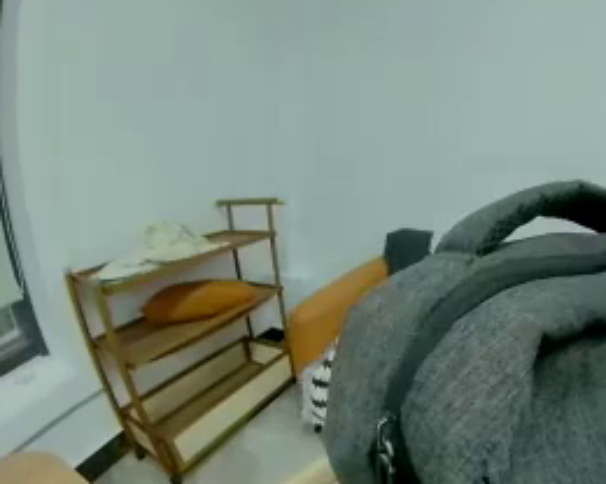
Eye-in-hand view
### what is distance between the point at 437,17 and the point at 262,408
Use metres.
~1.958 m

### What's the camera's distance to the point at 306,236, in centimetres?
~208.8 cm

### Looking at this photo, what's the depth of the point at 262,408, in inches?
~63.1 in

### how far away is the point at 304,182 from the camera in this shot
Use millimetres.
~2033 mm

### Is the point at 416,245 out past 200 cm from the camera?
Nope

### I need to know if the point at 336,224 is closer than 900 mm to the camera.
Nope

